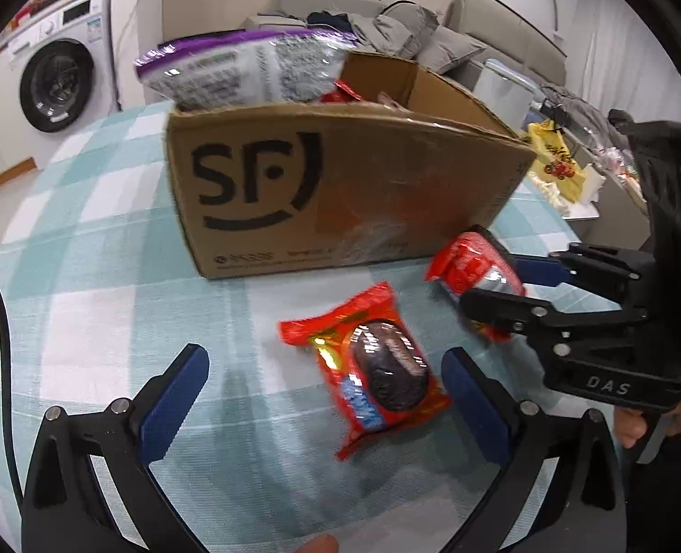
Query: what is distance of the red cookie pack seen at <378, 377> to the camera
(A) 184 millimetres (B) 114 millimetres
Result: B
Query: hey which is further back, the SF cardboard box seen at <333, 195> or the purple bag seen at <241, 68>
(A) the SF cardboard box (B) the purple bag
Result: A
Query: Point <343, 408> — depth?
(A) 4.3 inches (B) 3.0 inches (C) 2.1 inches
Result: A
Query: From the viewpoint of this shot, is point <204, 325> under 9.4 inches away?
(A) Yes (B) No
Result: A
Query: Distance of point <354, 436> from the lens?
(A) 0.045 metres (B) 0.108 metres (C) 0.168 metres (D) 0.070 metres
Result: B
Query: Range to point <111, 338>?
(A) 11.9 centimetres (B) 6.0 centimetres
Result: A
